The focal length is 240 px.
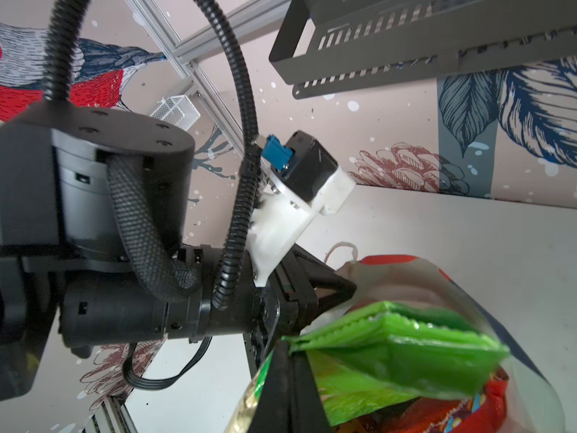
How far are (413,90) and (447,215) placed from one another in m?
0.239

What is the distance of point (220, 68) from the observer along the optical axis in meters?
0.599

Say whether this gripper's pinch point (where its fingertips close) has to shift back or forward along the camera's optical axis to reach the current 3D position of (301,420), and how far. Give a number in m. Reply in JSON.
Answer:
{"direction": "back", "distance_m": 0.035}

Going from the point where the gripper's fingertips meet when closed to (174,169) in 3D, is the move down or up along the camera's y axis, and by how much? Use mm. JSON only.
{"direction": "up", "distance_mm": 69}

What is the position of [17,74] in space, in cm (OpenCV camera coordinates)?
(-48.6, -23.8, 43.2)

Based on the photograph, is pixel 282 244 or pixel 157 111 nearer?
pixel 282 244

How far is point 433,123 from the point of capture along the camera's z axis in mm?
438

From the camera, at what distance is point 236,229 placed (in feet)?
0.432

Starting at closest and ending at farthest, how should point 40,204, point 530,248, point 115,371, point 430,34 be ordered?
point 40,204, point 430,34, point 530,248, point 115,371

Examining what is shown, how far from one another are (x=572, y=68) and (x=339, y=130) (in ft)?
1.169

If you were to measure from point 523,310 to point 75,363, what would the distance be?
0.888m

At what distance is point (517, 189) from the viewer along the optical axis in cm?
44.0

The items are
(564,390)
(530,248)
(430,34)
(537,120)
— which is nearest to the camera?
(430,34)

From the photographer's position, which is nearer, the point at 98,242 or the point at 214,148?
the point at 98,242

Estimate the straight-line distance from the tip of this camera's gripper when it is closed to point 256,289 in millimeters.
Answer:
73

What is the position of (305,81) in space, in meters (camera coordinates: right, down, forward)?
(0.022, -0.162, 0.307)

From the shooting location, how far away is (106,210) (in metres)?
0.103

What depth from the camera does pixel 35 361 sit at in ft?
0.385

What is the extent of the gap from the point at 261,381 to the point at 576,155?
1.748 feet

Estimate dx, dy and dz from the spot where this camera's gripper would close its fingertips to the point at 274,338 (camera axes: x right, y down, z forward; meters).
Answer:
(-0.007, 0.019, 0.051)

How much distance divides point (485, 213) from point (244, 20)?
54.6cm

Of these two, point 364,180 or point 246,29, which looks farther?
point 364,180

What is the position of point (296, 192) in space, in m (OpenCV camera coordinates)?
(0.005, -0.014, 0.148)

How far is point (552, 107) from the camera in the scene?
332 millimetres

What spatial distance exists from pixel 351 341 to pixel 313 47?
38.1 cm

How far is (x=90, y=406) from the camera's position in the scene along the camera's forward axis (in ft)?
2.001

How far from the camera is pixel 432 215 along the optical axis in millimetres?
501
